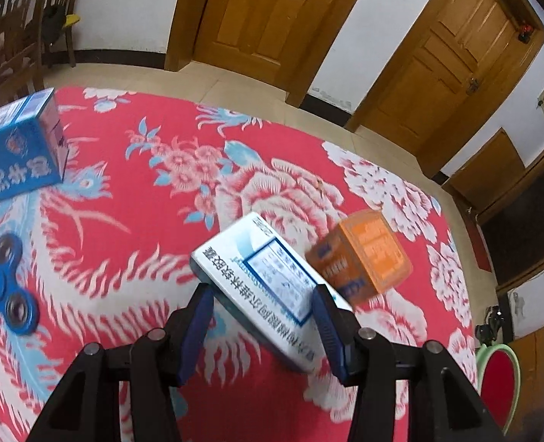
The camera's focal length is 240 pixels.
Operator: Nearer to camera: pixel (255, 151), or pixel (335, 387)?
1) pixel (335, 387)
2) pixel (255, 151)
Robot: 1
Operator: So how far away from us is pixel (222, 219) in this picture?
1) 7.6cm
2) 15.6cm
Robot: 2
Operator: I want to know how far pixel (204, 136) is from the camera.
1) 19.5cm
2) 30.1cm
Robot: 1
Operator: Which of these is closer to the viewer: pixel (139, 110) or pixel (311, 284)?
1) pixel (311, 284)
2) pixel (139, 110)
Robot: 1
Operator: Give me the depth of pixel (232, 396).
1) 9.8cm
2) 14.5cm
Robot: 1
